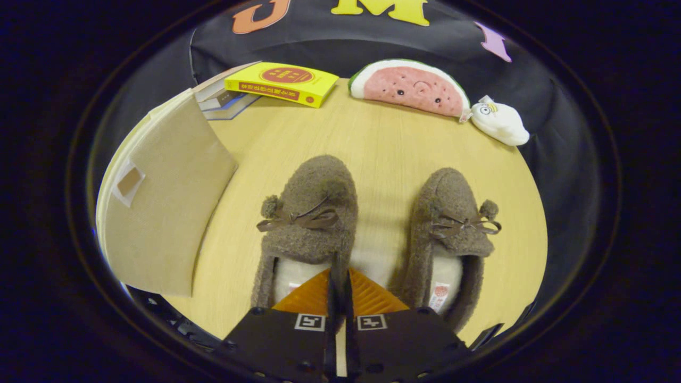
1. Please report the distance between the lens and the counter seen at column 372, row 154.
Maybe 256 millimetres.
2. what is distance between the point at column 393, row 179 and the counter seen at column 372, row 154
~58 millimetres
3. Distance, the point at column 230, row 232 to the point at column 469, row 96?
Approximately 895 millimetres.
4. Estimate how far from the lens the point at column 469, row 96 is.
Roughly 452 millimetres from the viewpoint.
